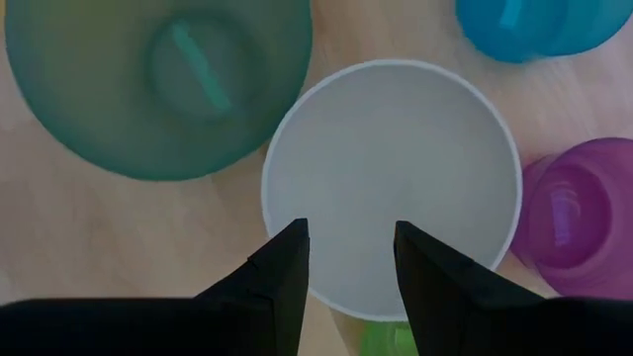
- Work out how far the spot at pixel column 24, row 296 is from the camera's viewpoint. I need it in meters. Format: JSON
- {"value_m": 0.247}
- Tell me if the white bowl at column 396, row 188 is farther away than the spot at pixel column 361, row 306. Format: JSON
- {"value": true}
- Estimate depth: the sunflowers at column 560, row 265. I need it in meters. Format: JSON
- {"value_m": null}
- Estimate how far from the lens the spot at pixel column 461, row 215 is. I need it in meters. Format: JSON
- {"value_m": 0.220}
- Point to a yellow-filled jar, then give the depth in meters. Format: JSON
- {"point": null, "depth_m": null}
